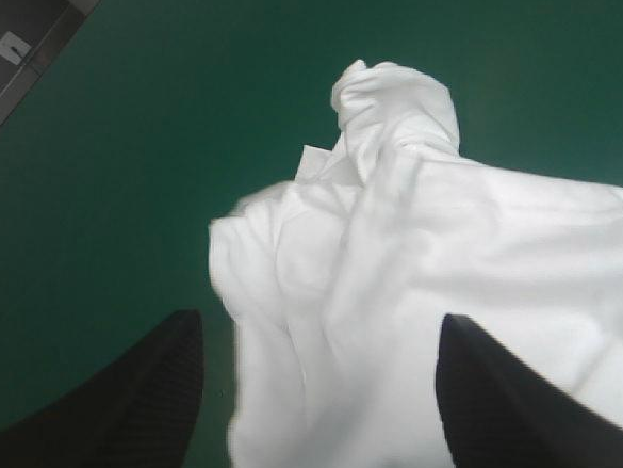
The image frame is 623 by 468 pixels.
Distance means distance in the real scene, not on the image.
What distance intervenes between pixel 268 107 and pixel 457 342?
0.281 meters

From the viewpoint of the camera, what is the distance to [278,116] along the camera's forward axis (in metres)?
0.352

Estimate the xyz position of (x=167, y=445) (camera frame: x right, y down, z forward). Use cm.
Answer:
(-2.7, 3.9, 10.1)

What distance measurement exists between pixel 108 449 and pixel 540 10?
0.298m

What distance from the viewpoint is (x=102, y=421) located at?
0.250ft

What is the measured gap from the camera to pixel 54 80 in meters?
0.506

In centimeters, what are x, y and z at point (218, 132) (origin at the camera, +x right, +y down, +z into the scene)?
(-6.6, -7.2, 37.3)

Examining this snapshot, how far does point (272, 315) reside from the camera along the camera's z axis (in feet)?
0.939

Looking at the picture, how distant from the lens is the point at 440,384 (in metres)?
0.119

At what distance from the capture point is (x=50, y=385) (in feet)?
1.170

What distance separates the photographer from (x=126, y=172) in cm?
40.6

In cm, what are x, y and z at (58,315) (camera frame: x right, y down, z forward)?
(-17.9, 5.7, 37.9)

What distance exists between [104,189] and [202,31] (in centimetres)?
15.1

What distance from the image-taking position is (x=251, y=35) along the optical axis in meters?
0.397

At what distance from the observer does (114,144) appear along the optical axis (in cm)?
42.8

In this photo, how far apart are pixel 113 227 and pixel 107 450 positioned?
33.9 centimetres

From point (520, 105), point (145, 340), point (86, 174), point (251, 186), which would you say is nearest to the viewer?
point (145, 340)

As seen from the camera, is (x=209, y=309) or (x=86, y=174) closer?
(x=209, y=309)

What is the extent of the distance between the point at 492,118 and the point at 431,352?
0.126 m

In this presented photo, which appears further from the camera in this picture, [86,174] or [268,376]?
[86,174]

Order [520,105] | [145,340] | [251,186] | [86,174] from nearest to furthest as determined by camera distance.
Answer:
[145,340], [520,105], [251,186], [86,174]

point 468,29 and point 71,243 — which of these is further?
point 71,243

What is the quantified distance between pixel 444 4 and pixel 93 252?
0.959 ft
